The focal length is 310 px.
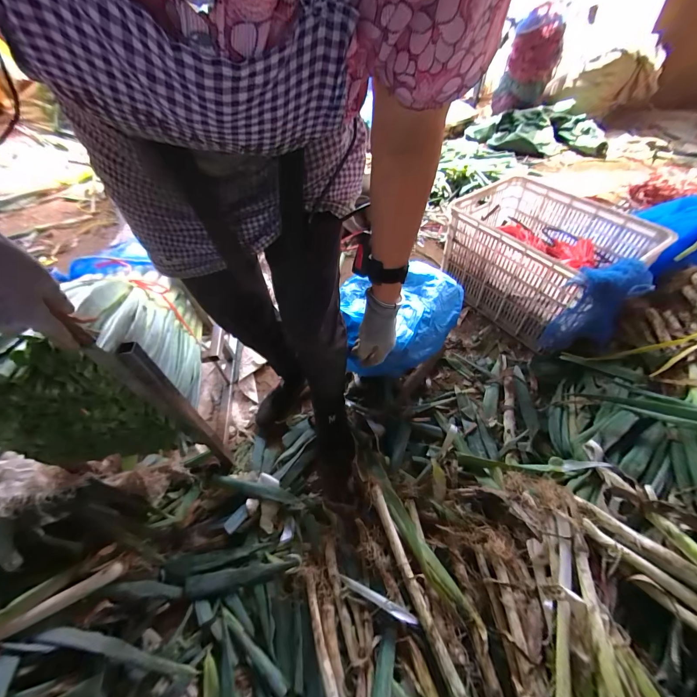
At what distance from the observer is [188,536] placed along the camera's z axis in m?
0.717

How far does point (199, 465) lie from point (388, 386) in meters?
0.544

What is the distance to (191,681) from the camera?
0.557 meters

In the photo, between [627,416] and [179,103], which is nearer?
[179,103]

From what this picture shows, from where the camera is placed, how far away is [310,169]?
412mm

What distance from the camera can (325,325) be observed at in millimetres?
575

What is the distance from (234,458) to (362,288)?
1.871ft

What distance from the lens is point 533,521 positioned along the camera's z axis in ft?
2.042

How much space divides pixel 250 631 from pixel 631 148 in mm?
2826

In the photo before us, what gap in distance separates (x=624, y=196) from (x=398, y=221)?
1.821 meters

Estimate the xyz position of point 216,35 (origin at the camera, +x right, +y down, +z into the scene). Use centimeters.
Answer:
(-6.3, -14.9, 14.8)

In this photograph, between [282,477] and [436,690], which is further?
[282,477]

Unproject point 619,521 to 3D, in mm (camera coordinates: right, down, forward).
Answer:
(517, 331, 591)

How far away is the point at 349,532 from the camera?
719mm

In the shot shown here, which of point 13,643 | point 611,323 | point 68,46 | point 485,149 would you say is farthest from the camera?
point 485,149

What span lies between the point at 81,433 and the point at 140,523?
27.5 cm

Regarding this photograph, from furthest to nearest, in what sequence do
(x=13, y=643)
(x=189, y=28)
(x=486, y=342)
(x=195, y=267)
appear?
(x=486, y=342) → (x=13, y=643) → (x=195, y=267) → (x=189, y=28)

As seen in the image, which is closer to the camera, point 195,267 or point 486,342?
point 195,267

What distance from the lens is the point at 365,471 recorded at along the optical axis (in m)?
0.746

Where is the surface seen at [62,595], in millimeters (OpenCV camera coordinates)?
(-571, 493, 615)

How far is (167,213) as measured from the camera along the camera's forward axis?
42.5 cm

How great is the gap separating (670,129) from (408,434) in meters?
2.556

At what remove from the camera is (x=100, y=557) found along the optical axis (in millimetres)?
637
